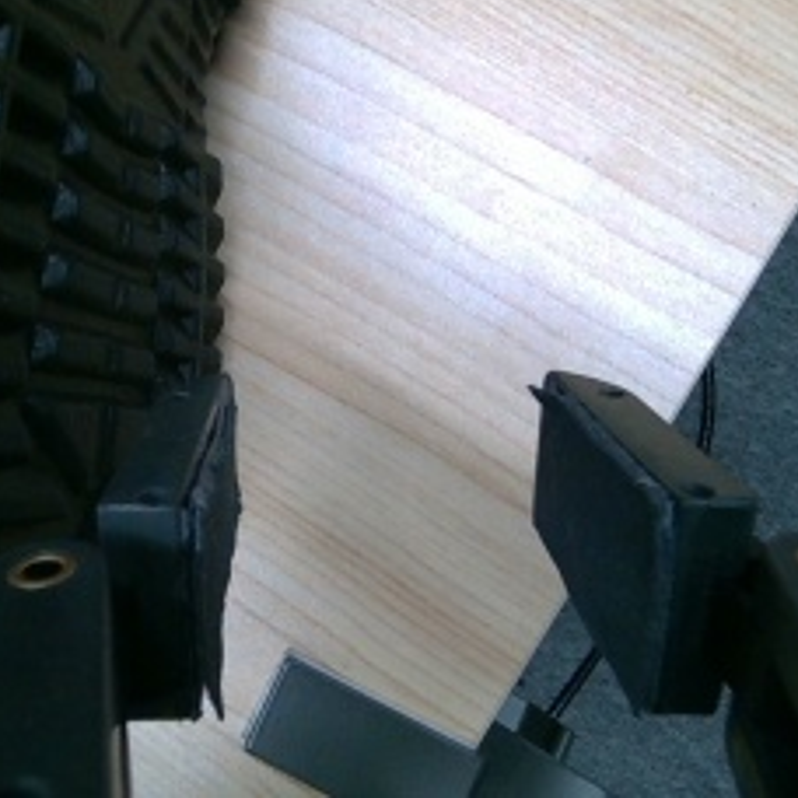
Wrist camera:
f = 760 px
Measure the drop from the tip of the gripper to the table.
0.052 m
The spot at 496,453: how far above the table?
0.000 m
